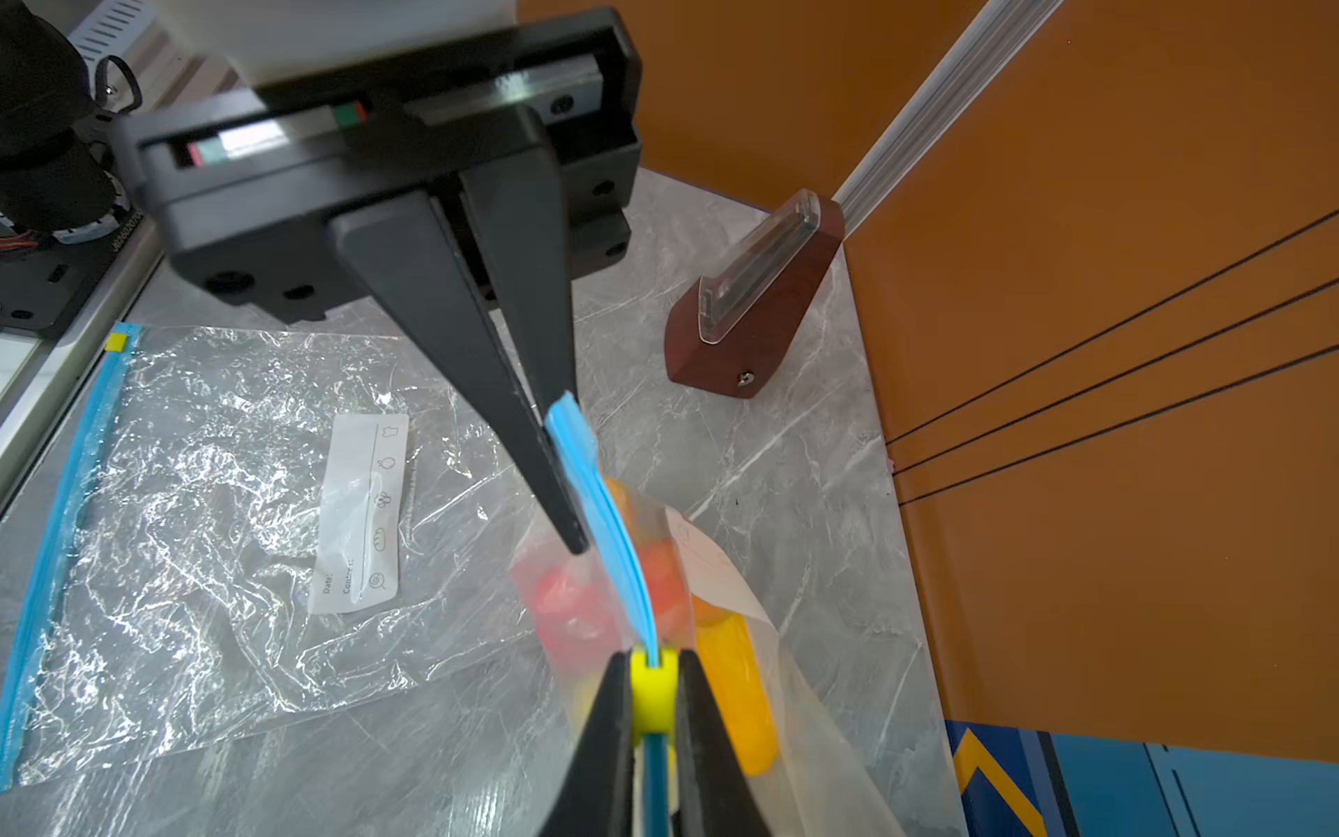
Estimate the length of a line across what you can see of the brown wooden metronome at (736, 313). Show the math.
True span ≈ 19.7 cm
Edges: (700, 388), (797, 193)
Apparent span = √((797 − 700)² + (388 − 193)²) = 218 px
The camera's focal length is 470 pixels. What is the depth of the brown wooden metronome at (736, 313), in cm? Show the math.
Distance = focal length × true span / apparent span = 470 × 19.7 / 218 = 42.5 cm
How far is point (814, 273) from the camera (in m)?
0.380
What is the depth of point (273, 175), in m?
0.088
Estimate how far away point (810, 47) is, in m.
0.542
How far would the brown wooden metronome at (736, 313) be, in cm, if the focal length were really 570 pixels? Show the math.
Distance = focal length × true span / apparent span = 570 × 19.7 / 218 = 51.5 cm
